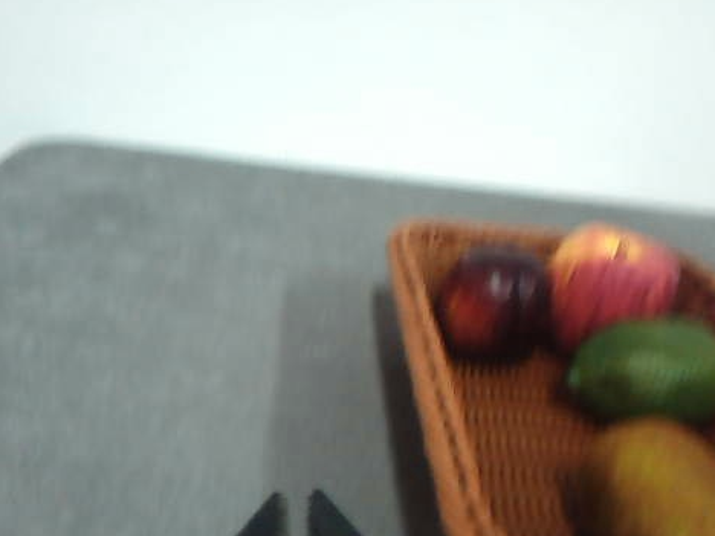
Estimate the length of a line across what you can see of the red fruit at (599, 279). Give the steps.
Actual size ≈ 7.1 cm
Endpoints: (552, 297), (671, 252)
Size in the image = sqrt((671 - 552)^2 + (297 - 252)^2) = 127 px
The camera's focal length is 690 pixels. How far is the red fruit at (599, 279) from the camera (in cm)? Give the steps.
Depth = focal length * actual size / size in the image = 690 * 7.1 / 127 = 38.6 cm
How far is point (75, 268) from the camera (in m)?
0.459
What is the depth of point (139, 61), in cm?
65.6
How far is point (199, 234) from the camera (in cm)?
53.3
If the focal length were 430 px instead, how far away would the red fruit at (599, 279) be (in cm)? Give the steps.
Depth = focal length * actual size / size in the image = 430 * 7.1 / 127 = 24.0 cm
